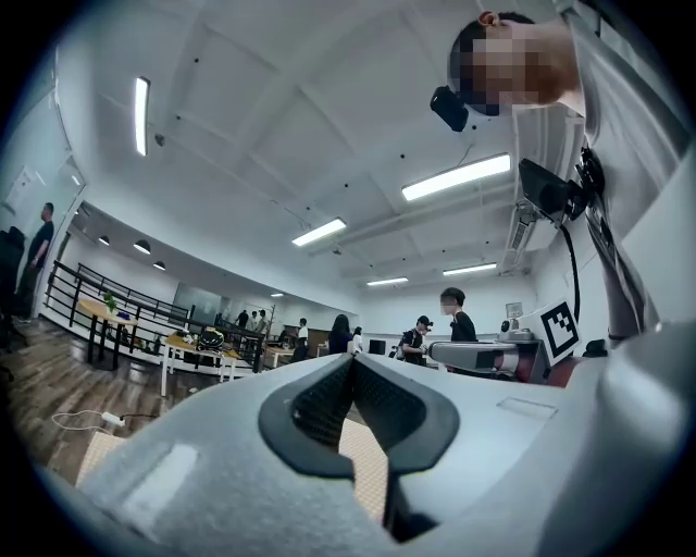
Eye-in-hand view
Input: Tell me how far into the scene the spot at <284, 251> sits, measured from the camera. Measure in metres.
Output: Looks like 4.102 metres.
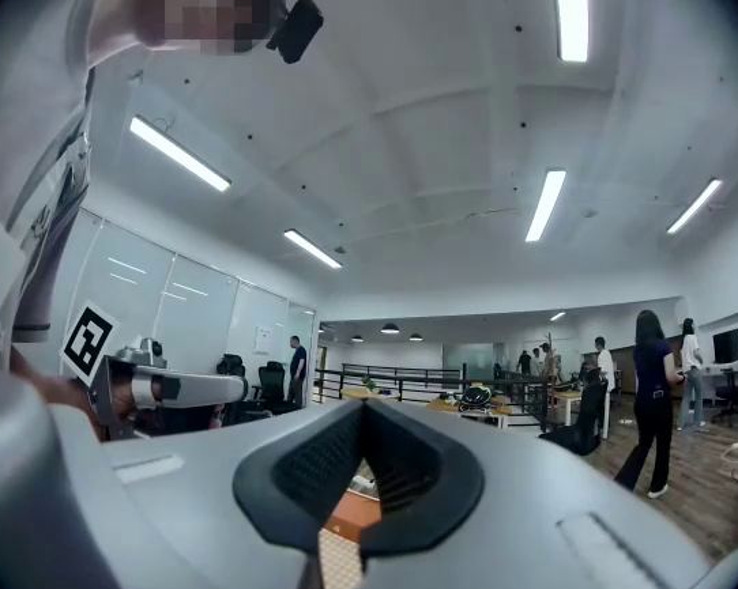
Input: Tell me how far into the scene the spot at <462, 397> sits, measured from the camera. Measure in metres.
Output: Looks like 2.140 metres.
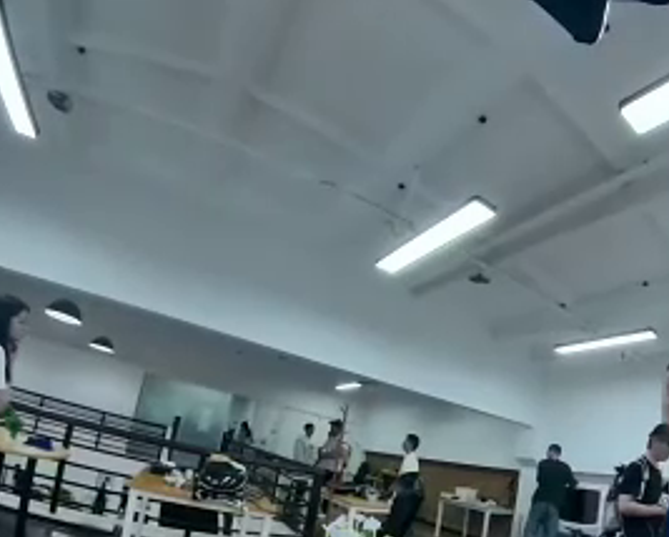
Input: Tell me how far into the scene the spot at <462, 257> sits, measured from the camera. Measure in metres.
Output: Looks like 4.058 metres.
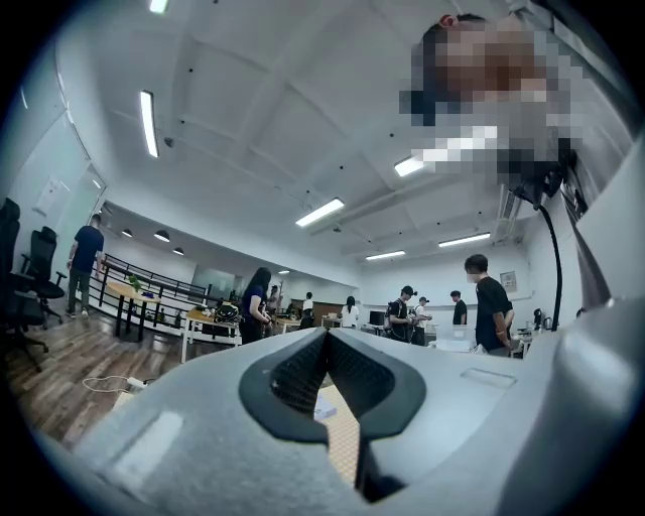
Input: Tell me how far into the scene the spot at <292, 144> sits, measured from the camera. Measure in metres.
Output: Looks like 2.318 metres.
